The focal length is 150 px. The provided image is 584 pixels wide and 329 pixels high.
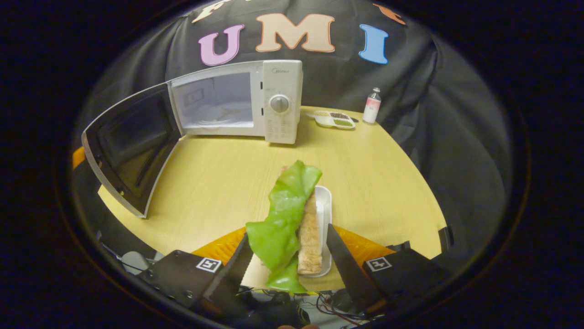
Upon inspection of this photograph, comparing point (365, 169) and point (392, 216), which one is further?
point (365, 169)

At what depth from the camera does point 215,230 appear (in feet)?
0.68

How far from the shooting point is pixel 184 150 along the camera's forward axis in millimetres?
370

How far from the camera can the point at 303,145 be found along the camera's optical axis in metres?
0.42

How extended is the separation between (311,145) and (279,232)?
0.34 m

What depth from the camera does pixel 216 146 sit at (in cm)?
38.7

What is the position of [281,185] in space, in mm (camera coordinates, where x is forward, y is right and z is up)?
(148, -11, -20)

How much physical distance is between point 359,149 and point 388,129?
22.55 inches

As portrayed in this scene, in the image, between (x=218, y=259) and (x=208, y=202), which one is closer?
(x=218, y=259)

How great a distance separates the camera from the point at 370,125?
1.922ft

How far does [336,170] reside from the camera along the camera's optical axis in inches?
13.63

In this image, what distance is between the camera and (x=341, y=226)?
0.23 m

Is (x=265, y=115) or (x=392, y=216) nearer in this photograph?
(x=392, y=216)

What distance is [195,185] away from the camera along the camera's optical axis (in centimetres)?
27.8

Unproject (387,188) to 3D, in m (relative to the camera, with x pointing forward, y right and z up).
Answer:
(0.307, 0.235, -0.057)

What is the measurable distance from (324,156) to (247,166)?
20.3 centimetres

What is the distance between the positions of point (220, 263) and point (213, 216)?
0.638 ft

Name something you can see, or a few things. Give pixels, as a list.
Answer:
- sandwich (294, 219)
